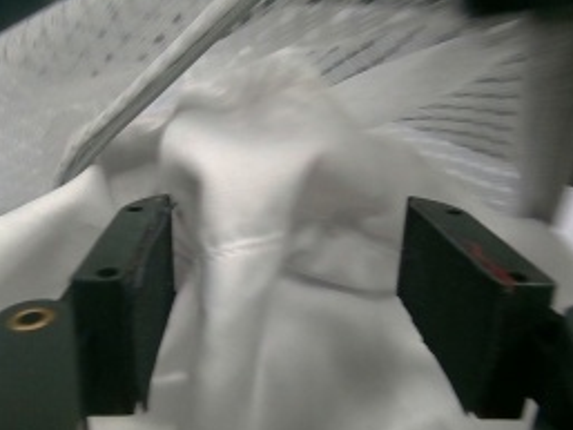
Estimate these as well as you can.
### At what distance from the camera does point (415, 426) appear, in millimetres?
185

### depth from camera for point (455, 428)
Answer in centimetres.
18.7

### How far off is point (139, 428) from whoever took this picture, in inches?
6.5

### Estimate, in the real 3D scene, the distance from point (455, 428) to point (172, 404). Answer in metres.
0.106

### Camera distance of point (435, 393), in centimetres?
19.5

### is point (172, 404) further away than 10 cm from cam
Yes

